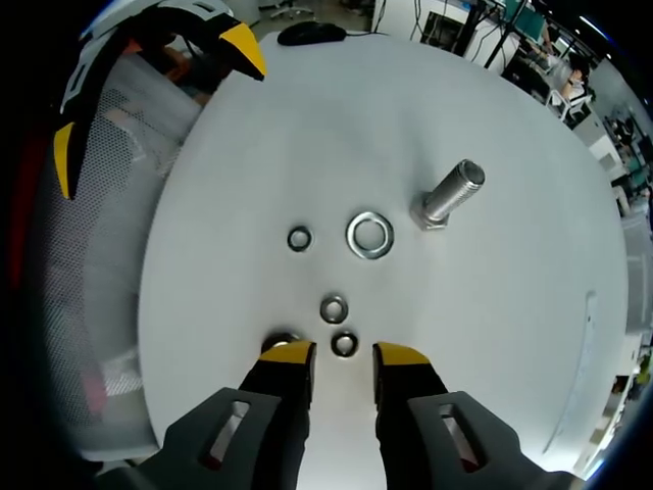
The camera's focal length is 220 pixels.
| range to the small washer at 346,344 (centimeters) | 14 |
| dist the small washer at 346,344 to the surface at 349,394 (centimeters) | 4 |
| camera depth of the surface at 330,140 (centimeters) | 17 |
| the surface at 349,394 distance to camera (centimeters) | 13 |
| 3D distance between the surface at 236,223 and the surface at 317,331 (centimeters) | 10 |
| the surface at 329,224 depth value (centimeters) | 16 |
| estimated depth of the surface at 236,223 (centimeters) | 16 |
